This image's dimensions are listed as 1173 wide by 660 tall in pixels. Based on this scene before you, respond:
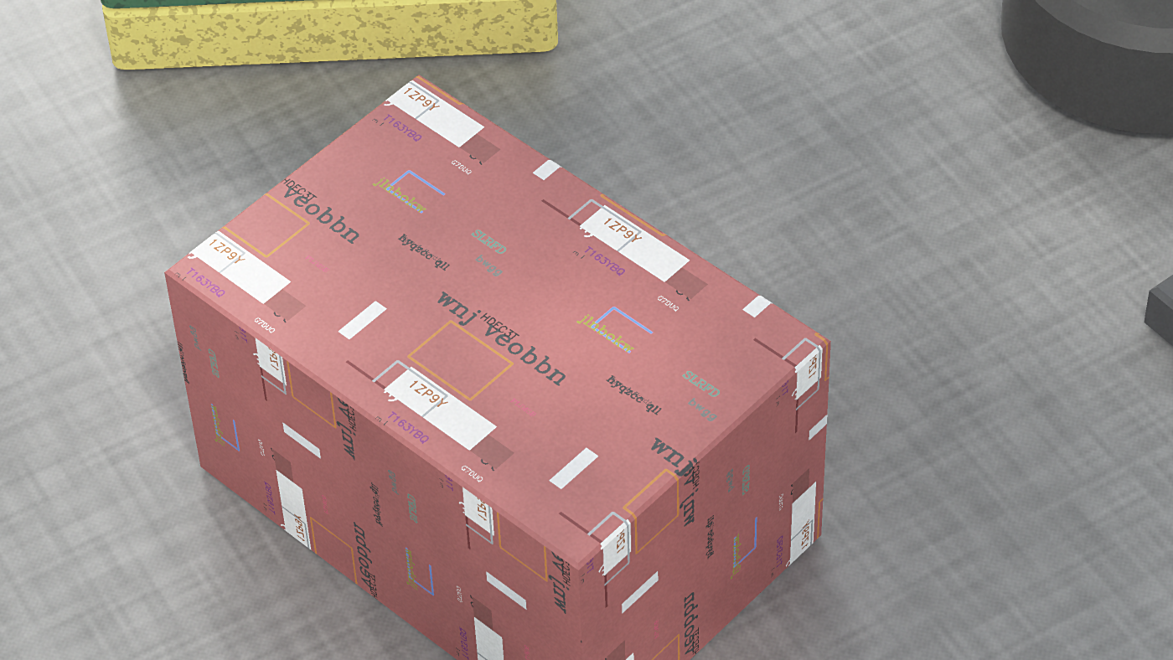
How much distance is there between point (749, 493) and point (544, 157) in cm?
8.6

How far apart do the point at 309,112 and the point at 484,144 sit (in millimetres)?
111

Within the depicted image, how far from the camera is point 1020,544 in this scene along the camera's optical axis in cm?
70.6

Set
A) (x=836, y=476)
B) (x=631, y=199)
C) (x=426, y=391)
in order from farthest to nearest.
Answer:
(x=631, y=199), (x=836, y=476), (x=426, y=391)

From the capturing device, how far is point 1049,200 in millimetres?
771

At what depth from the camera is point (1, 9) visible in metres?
0.82

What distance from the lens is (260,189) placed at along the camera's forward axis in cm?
78.0

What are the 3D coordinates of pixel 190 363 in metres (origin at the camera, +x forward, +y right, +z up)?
(0.694, -0.084, -0.007)

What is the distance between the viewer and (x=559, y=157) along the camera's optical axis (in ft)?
2.57

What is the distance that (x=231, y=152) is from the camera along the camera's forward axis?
0.79m

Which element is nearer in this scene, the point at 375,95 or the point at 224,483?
the point at 224,483

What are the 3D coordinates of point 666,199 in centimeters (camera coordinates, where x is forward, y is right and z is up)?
(77.5, 1.9, 3.1)

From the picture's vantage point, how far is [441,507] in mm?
649

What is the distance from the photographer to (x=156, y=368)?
745 millimetres

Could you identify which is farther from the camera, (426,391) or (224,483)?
(224,483)

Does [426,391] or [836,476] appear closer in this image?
[426,391]

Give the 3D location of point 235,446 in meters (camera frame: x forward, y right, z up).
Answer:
(0.704, -0.076, -0.025)

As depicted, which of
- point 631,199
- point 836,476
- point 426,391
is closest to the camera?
point 426,391

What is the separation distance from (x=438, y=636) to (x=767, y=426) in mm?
87

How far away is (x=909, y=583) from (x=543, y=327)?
0.338 feet

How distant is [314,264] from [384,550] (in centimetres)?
6.2

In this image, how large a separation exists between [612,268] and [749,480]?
0.05 meters

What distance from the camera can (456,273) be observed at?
67.2 cm
